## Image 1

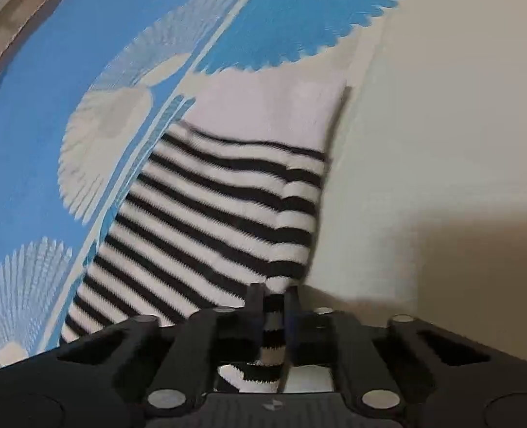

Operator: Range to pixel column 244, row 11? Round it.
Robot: 0.29 metres.
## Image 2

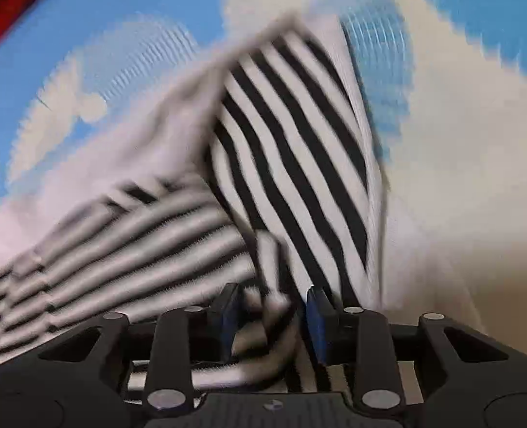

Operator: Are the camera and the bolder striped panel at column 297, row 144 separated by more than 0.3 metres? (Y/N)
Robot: N.
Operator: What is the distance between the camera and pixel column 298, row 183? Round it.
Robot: 0.19 metres.
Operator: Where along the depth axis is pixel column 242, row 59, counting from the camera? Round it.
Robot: 0.22 metres.
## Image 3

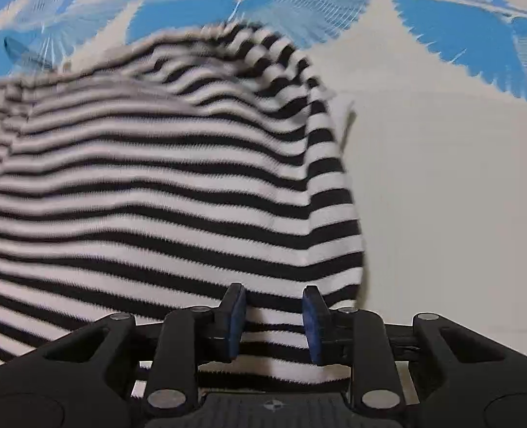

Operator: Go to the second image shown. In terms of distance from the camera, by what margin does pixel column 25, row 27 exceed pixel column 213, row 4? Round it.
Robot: 0.20 metres.
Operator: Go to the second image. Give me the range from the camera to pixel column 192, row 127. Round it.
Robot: 0.22 metres.
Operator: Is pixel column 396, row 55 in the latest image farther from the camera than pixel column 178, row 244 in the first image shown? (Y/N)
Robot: Y.
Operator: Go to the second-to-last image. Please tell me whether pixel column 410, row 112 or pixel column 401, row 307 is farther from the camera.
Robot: Pixel column 410, row 112.
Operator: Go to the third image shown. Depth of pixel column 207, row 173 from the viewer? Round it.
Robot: 0.20 metres.
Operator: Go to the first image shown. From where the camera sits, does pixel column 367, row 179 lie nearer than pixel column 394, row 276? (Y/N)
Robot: N.
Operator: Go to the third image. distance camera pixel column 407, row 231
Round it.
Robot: 0.20 metres.
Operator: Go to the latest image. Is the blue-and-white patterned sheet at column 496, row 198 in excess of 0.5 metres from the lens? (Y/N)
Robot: N.
